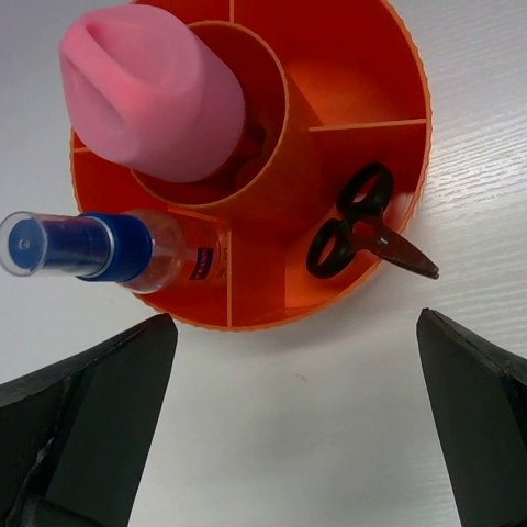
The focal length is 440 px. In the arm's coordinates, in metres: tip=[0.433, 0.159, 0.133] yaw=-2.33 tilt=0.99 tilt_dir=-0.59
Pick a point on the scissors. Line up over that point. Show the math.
Scissors: pixel (385, 244)
Going straight down, the gripper lands at: (307, 321)
Offset right in the image ≈ 0.032 m
Offset up in the image ≈ 0.025 m
Image right, in the arm's axes = (cos(yaw), sin(yaw)) = (cos(-2.33), sin(-2.33)) = (-0.688, -0.725)
Image up, in the arm's axes = (-sin(yaw), cos(yaw)) = (0.725, -0.688)
Move = offset right × image right + offset up × image up = 0.032 × (-0.688, -0.725) + 0.025 × (0.725, -0.688) = (-0.004, -0.040) m
Target = tip + move = (0.433, 0.159) + (-0.004, -0.040) = (0.429, 0.119) m
Distance to move = √((-0.004)² + (-0.040)²) = 0.040 m
Lined up before the move (within 0.02 m)? 0.040 ≥ 0.02, so no
